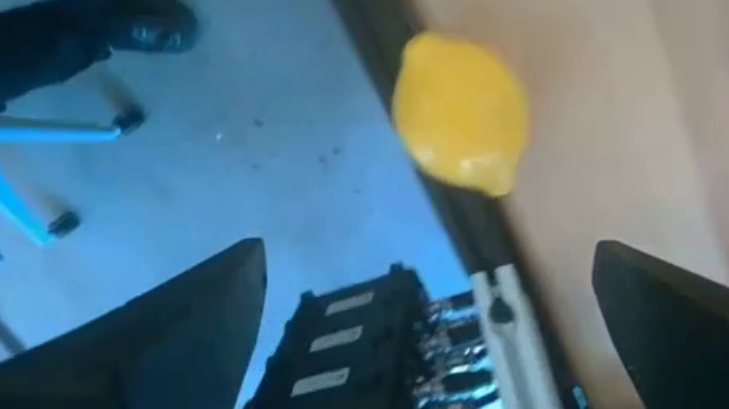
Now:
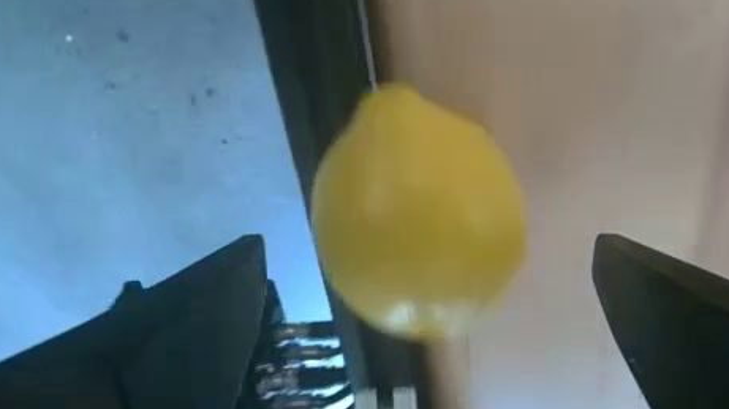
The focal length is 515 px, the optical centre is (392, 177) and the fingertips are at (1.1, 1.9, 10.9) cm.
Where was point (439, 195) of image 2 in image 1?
[464, 93]
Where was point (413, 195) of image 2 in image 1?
[447, 95]
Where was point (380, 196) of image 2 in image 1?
[428, 102]
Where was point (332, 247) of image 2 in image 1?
[413, 138]
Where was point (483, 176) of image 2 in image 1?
[488, 77]
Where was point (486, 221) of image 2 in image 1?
[496, 101]
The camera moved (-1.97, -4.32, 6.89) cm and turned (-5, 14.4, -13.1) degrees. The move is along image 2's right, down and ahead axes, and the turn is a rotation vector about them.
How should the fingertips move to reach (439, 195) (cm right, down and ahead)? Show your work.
Match in image 1: (464, 93)
Lens distortion: small
Without the rotation = (464, 93) rotated by (5, -14.4, 13.1) degrees = (358, 51)
Parallax in y = 51 - 195 = -144 px
Pixels from centre = 51 - 177 = -126 px
Depth = (focal length × move down - pixels from centre × move ahead) / parallax = (515 × (-4.32) - (-126) × 6.89) / (-144) = (-2224.8 - (-868.14)) / (-144) = -1356.66 / (-144) = 9.4 cm
Right of the camera = (x - centre x) × depth / focal length = (439 - 392) × 9.4 / 515 = 0.9 cm
Down from the camera = (y - centre y) × depth / focal length = (195 - 177) × 9.4 / 515 = 0.3 cm
From the fingertips = (right, down, depth) - fingertips = (0.9, 0.3, 9.4) - (1.1, 1.9, 10.9) = (-0.2, -1.6, -1.5) cm
If I closed now, would that point be between the fingertips? no
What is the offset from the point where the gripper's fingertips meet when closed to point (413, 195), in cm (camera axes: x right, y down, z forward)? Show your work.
Match in image 1: (447, 95)
Lens distortion: small
Without the rotation = (447, 95) rotated by (5, -14.4, 13.1) degrees = (341, 48)
Parallax in y = 48 - 195 = -147 px
Pixels from centre = 48 - 177 = -129 px
Depth = (focal length × move down - pixels from centre × move ahead) / parallax = (515 × (-4.32) - (-129) × 6.89) / (-147) = (-2224.8 - (-888.81)) / (-147) = -1335.99 / (-147) = 9.1 cm
Right of the camera = (x - centre x) × depth / focal length = (413 - 392) × 9.1 / 515 = 0.4 cm
Down from the camera = (y - centre y) × depth / focal length = (195 - 177) × 9.1 / 515 = 0.3 cm
From the fingertips = (right, down, depth) - fingertips = (0.4, 0.3, 9.1) - (1.1, 1.9, 10.9) = (-0.7, -1.6, -1.8) cm
If I closed now, would that point be between the fingertips? no
